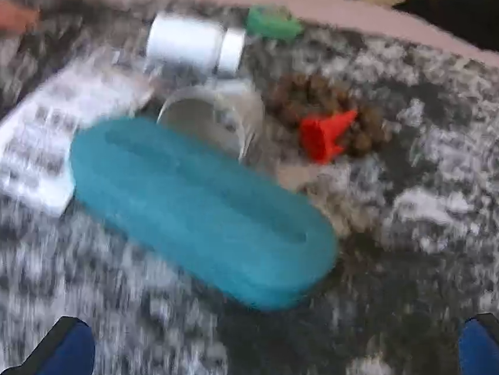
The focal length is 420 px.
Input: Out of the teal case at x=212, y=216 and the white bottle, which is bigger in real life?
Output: The teal case
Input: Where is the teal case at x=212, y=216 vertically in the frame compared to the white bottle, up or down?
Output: Down
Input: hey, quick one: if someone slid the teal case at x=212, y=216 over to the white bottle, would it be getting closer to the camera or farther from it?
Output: Farther
